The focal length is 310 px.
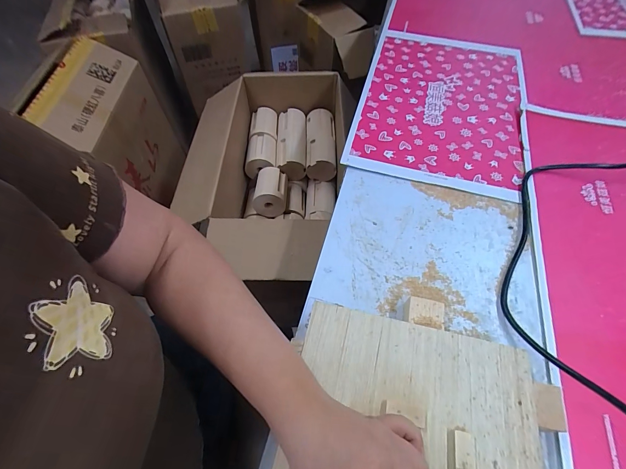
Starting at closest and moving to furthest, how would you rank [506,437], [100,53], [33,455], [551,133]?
[33,455] < [506,437] < [551,133] < [100,53]

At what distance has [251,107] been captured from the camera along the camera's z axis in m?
0.902

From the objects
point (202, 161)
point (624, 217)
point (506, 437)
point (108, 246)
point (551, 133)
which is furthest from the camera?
point (202, 161)

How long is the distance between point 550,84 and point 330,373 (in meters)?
0.678

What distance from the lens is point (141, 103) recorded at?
0.848 metres

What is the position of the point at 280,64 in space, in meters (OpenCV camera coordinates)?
(-0.149, -0.790, 1.455)

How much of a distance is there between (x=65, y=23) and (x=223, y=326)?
44.89 inches

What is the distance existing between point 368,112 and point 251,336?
0.427 meters

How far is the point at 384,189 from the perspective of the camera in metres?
0.442

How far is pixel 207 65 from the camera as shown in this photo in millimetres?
1152

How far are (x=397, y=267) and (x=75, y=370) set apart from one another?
0.314 metres

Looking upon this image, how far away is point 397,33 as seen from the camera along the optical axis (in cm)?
69.0

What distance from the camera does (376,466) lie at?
0.200 m

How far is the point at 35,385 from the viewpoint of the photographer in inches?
5.84

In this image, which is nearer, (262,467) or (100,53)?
(262,467)

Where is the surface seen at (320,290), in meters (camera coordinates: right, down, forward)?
(0.009, 0.065, 0.363)

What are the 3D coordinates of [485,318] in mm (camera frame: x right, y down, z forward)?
(193, 93, 349)

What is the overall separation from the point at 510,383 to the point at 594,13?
998 mm

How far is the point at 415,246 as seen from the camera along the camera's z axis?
1.296ft

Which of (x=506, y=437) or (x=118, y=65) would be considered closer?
(x=506, y=437)

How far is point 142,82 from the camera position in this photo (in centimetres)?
85.3

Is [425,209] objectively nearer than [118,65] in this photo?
Yes

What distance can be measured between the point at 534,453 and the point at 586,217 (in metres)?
0.327
